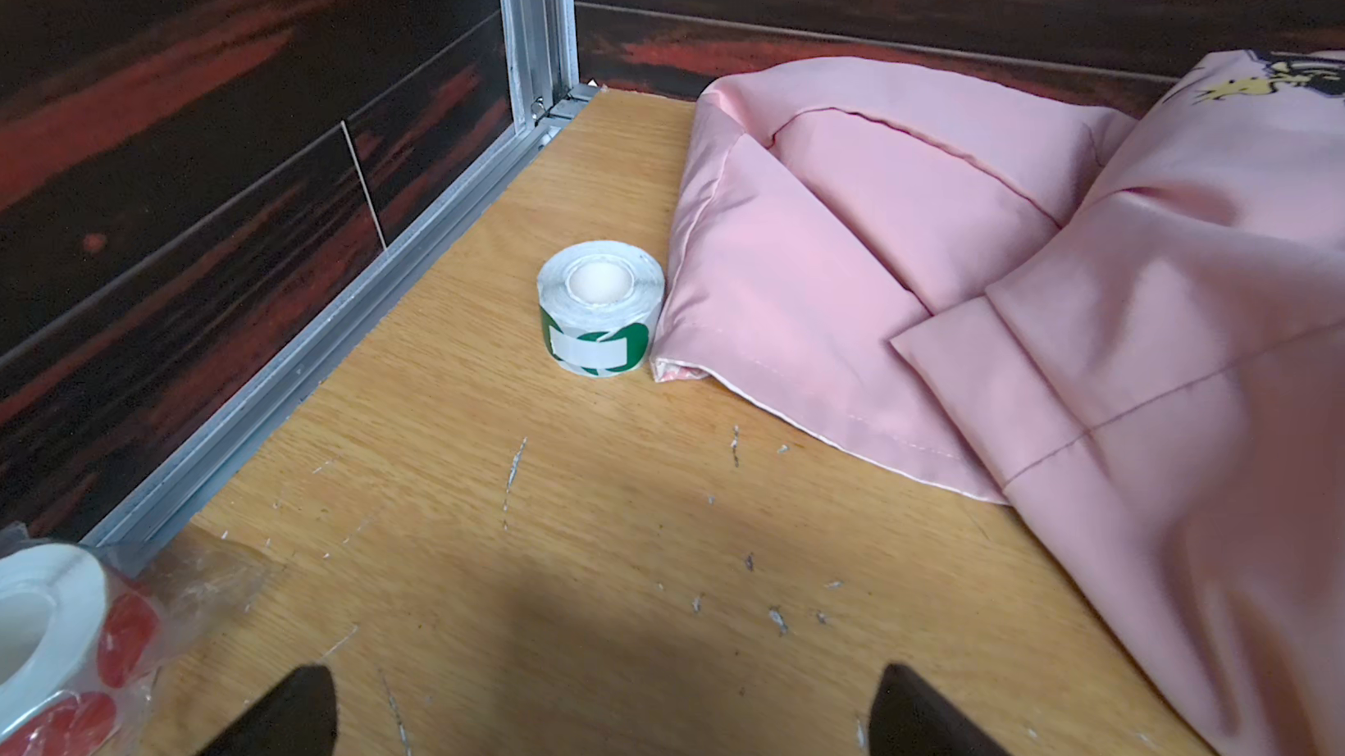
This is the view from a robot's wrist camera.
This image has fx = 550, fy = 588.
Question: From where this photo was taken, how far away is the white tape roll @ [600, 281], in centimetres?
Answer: 23.6

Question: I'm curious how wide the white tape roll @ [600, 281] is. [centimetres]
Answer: 4.9

